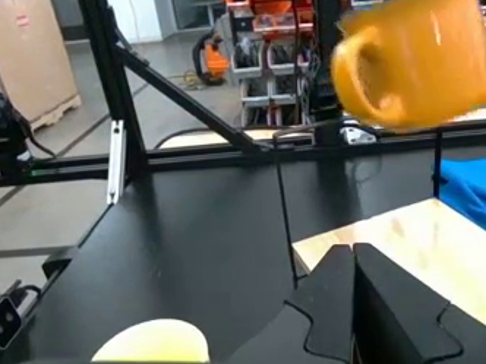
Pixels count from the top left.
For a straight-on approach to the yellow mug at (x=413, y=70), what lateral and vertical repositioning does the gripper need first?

0.064 metres right and 0.011 metres up should do it.

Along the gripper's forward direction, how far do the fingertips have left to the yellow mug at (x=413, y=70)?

The yellow mug at (x=413, y=70): 0.244 metres.

